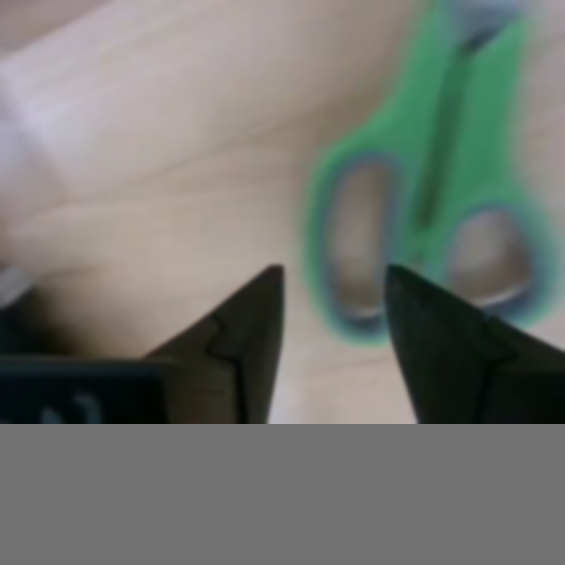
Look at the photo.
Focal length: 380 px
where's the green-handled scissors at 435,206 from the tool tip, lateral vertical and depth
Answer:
Right by 3.3 centimeters, up by 1.9 centimeters, forward by 1.1 centimeters
